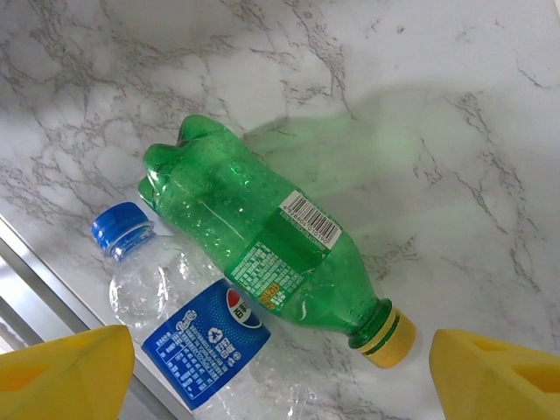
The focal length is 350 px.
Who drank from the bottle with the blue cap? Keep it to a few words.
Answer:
Can't tell from the photo
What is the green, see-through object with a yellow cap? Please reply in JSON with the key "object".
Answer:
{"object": "plastic bottle"}
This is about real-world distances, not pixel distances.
How far apart, point to point, are pixel (167, 165) and pixel (491, 270)?
Answer:
193 millimeters
Not the pixel distance, the real one: how far is pixel (168, 251) from the green bottle at (262, 245)?
Answer:
76 millimeters
depth of pixel (48, 193) relative to the green bottle at (262, 245), how much more
Answer:
72 millimeters
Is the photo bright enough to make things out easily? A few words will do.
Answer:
Yes, it's well lit
